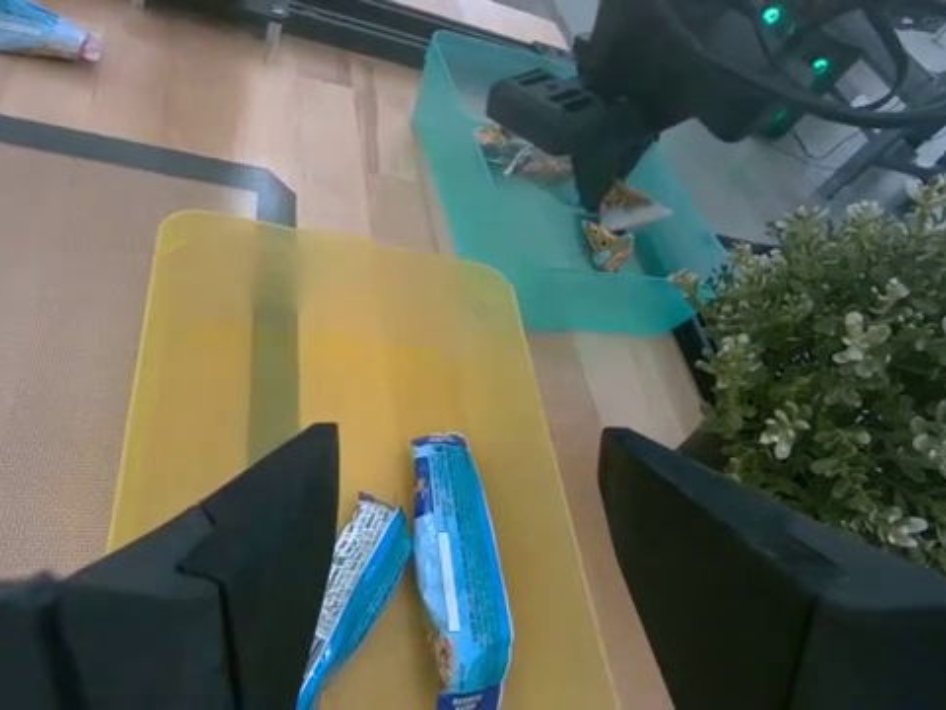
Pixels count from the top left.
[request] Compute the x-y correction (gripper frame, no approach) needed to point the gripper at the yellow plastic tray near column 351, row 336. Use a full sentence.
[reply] The sideways and vertical offset from the gripper's axis to the yellow plastic tray near column 351, row 336 is 0.045 m to the left and 0.071 m down.
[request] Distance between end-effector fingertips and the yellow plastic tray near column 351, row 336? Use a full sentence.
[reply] Measured from the fingertips, the yellow plastic tray near column 351, row 336 is 0.279 m away.
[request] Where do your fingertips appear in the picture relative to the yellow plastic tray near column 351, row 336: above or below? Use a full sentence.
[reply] The fingertips appear below the yellow plastic tray near column 351, row 336 in the picture.
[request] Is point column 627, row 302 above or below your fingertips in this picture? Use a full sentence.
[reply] In the picture, point column 627, row 302 is above the fingertips.
